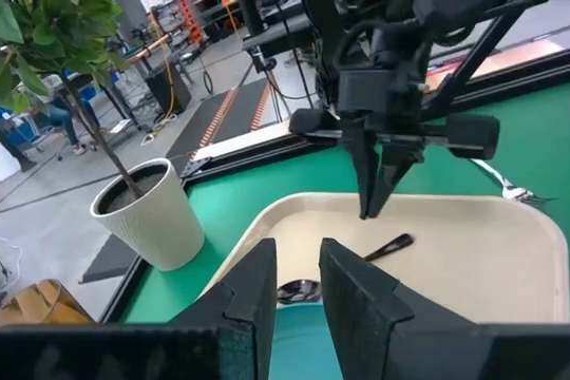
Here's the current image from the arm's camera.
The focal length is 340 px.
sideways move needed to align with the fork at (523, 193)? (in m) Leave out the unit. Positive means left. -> -0.276
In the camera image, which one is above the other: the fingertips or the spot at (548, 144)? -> the spot at (548, 144)
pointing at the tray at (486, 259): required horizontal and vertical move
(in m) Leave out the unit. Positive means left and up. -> [-0.210, -0.124]
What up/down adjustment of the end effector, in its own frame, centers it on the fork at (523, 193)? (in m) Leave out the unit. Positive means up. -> -0.075
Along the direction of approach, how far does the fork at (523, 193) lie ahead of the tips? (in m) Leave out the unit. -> 0.260
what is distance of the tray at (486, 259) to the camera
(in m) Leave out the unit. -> 0.342
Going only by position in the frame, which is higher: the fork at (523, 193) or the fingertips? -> the fork at (523, 193)
